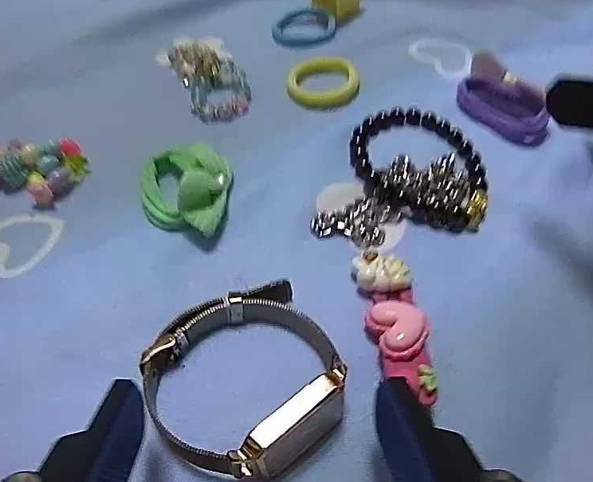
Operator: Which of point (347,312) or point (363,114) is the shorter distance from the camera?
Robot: Point (347,312).
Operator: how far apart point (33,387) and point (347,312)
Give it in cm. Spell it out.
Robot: Ten centimetres.
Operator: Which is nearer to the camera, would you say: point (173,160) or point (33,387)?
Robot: Point (33,387).
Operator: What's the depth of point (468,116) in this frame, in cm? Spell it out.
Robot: Twenty centimetres.
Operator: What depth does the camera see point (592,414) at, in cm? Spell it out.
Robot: Thirteen centimetres.
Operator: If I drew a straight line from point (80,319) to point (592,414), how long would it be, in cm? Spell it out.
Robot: Sixteen centimetres.
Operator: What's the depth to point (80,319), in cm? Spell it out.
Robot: Fourteen centimetres.
